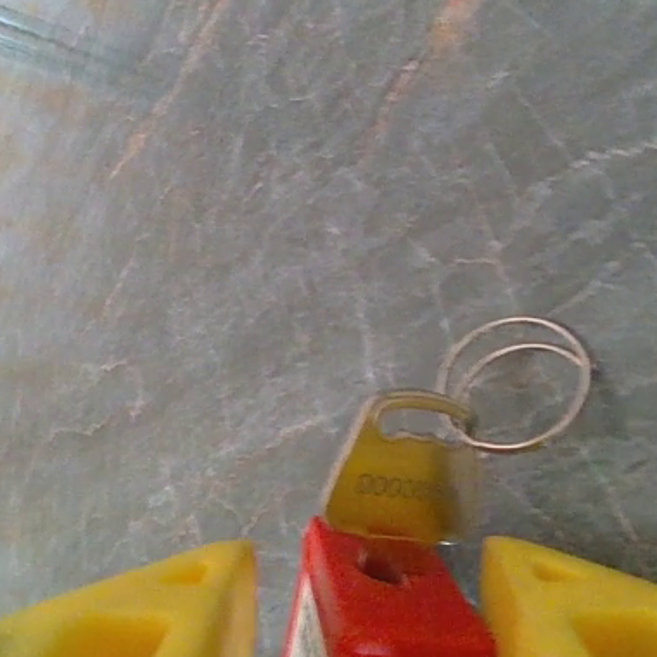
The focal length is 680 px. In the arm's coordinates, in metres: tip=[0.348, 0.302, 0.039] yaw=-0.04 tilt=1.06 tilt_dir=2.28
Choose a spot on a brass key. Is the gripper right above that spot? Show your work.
Brass key: at (400, 488)
Spot straight below the gripper: (371, 571)
Gap right in the image ≈ -0.004 m
Gap up in the image ≈ 0.011 m
Image right, in the arm's axes = (cos(yaw), sin(yaw)) = (cos(-0.04), sin(-0.04)) = (0.999, -0.040)
Image up, in the arm's axes = (-sin(yaw), cos(yaw)) = (0.040, 0.999)
Move = gap right × image right + gap up × image up = -0.004 × (0.999, -0.040) + 0.011 × (0.040, 0.999) = (-0.004, 0.011) m
New position = tip + move = (0.348, 0.302) + (-0.004, 0.011) = (0.344, 0.313) m
Length of the move = √((-0.004)² + 0.011²) = 0.012 m
Lined up (within 0.02 m)? 0.012 < 0.02, so yes
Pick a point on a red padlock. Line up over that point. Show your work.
Red padlock: at (388, 644)
Spot straight below the gripper: (371, 571)
Gap right in the image ≈ 0.012 m
Gap up in the image ≈ -0.007 m
Image right, in the arm's axes = (cos(yaw), sin(yaw)) = (cos(-0.04), sin(-0.04)) = (0.999, -0.040)
Image up, in the arm's axes = (-sin(yaw), cos(yaw)) = (0.040, 0.999)
Move = gap right × image right + gap up × image up = 0.012 × (0.999, -0.040) + (-0.007) × (0.040, 0.999) = (0.012, -0.007) m
New position = tip + move = (0.348, 0.302) + (0.012, -0.007) = (0.360, 0.295) m
Length of the move = √(0.012² + (-0.007)²) = 0.014 m
Already lined up (within 0.02 m)? 0.014 < 0.02, so yes
